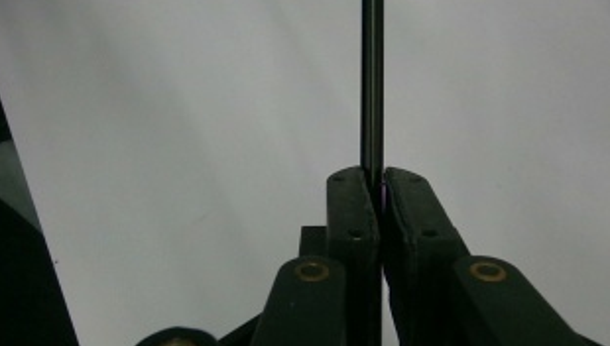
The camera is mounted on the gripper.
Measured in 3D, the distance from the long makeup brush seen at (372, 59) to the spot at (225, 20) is 15.6cm.
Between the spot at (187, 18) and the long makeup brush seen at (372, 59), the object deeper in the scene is the spot at (187, 18).
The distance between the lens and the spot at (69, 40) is 23.6cm.
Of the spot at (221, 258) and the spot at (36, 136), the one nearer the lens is the spot at (221, 258).
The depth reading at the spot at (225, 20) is 22.3cm.
